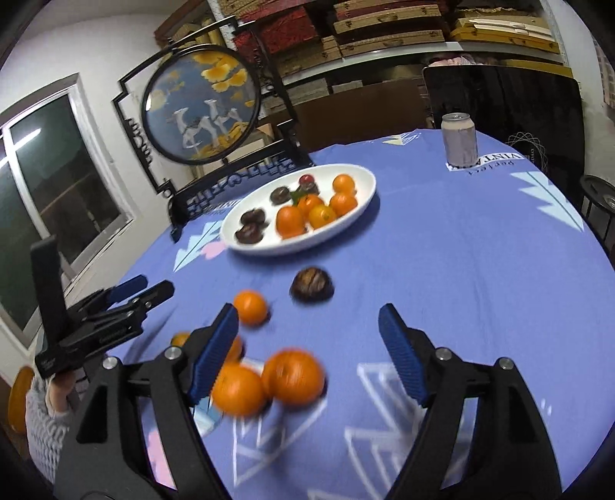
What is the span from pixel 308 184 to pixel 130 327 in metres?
0.350

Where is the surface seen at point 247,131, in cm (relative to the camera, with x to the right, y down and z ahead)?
(-14.2, -26.5, 49.9)

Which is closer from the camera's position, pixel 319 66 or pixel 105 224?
pixel 319 66

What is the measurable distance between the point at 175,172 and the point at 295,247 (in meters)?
1.528

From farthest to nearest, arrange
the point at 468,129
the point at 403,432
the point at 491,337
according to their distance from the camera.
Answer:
the point at 468,129 → the point at 491,337 → the point at 403,432

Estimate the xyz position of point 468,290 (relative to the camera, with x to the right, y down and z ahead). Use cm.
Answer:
(14.0, 4.0, 16.8)

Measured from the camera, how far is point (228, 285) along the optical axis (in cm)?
30.1

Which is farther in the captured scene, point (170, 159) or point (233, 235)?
point (170, 159)

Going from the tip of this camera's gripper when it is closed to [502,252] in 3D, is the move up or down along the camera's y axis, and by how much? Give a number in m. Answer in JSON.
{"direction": "up", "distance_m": 0.028}

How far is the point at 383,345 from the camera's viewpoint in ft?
0.544

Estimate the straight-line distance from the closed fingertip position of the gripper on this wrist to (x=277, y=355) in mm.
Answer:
59

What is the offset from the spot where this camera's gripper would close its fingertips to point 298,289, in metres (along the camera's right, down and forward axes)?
(-0.010, 0.007, 0.099)

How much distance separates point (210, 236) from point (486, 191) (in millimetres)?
489

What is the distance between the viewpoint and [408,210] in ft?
0.966

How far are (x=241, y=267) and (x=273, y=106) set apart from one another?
118.6 cm

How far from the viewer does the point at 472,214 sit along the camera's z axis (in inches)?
9.30

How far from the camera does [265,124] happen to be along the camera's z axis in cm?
119.4

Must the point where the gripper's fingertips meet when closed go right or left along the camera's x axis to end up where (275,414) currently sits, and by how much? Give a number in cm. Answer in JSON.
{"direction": "left", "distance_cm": 2.6}

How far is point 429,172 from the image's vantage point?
1.185 ft

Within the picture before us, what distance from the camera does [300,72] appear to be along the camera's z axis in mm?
994

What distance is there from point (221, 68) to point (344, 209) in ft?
1.474

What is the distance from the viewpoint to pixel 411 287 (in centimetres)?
19.9

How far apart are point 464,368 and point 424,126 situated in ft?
3.917

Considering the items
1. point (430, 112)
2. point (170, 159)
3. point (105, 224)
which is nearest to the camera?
point (170, 159)

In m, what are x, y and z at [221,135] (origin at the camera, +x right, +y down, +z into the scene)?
(-0.203, -0.256, 0.492)

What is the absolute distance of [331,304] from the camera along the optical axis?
0.220m

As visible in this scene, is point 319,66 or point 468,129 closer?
point 468,129
